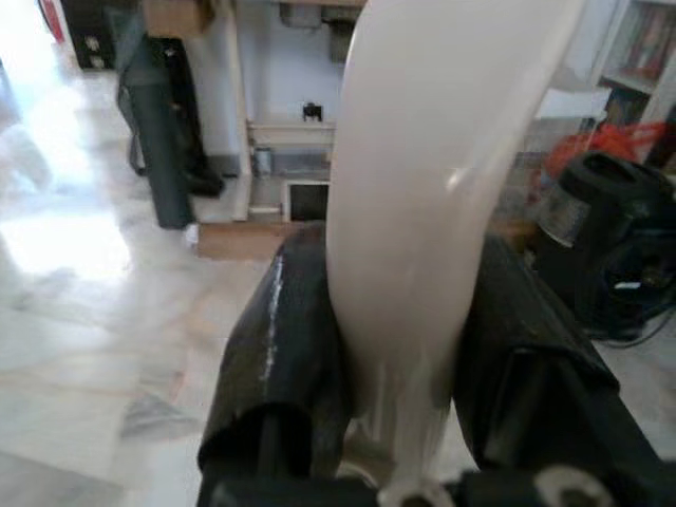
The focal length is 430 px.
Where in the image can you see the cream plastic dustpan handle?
(424, 190)

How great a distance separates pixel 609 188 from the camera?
3.059ft

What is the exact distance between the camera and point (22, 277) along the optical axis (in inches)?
45.14

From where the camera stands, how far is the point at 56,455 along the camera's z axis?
80.5 centimetres

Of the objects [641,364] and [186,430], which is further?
[641,364]

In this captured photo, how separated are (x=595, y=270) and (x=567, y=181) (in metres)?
0.219

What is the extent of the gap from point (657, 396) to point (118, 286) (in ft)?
4.323

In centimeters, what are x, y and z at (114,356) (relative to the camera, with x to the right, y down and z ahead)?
(-50.4, 24.6, 95.7)

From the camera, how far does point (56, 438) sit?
82.3 centimetres

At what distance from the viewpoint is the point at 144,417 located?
2.811ft

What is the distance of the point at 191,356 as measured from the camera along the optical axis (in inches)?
38.20

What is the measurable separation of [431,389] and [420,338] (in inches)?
0.43

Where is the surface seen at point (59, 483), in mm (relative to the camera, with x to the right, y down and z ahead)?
(-507, 429, 777)

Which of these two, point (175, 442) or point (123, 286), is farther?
point (123, 286)

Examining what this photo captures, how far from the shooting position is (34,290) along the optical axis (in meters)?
1.108

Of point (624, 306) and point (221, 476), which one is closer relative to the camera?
point (221, 476)

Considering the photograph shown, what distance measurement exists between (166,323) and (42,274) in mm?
420

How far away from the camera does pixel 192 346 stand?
99.1cm
